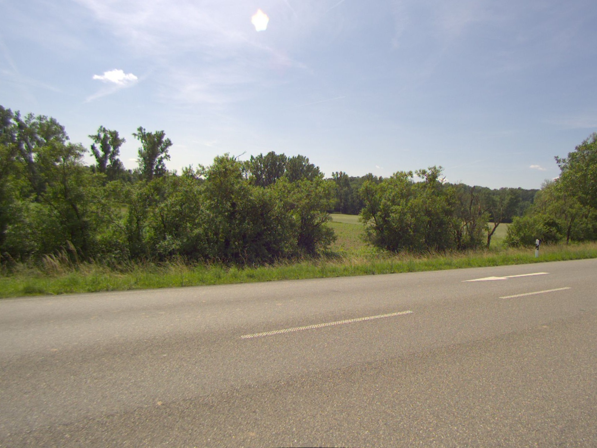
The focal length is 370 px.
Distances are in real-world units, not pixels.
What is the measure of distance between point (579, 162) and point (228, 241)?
48812 millimetres

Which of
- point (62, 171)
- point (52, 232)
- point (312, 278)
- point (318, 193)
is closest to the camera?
point (312, 278)

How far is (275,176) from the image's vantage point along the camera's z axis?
20.2 meters

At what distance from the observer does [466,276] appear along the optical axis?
1047 centimetres

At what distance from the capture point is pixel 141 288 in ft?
25.7

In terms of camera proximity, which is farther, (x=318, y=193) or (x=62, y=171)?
(x=318, y=193)

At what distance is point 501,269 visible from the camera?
12367 millimetres

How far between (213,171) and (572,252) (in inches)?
759

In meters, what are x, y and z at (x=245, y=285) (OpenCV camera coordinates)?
(-1.21, 1.36, 8.53)

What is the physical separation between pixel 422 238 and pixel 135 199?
60.3 ft

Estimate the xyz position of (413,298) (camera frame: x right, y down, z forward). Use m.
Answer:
(2.29, 1.42, 7.22)

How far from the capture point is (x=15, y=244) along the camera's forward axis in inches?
513

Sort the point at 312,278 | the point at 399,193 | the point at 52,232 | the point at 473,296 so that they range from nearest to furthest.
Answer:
the point at 473,296
the point at 312,278
the point at 52,232
the point at 399,193

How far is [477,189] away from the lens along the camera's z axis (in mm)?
26637

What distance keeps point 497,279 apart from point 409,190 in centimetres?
1431

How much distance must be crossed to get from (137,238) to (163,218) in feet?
5.04

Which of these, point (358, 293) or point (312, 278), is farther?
point (312, 278)

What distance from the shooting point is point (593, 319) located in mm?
5897

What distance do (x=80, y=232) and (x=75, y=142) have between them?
10.7 feet

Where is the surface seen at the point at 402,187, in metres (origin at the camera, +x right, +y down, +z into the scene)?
(6.55, -2.22, 23.00)

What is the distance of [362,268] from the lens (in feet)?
38.4

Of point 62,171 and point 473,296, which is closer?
point 473,296

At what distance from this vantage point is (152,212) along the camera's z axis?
653 inches
